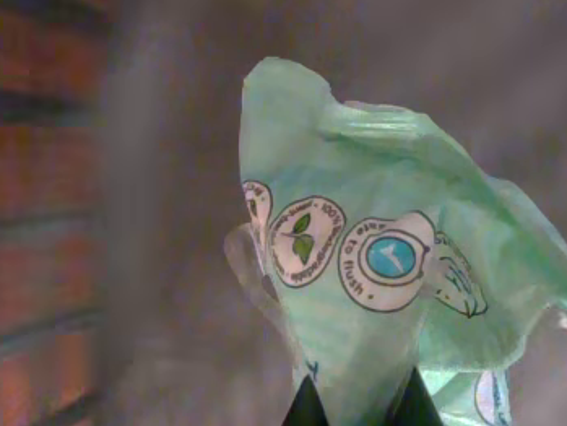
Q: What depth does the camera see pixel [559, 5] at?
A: Approximately 6.1 inches
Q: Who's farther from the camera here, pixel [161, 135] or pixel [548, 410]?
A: Pixel [161, 135]
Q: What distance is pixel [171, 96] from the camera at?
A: Approximately 8.2 inches
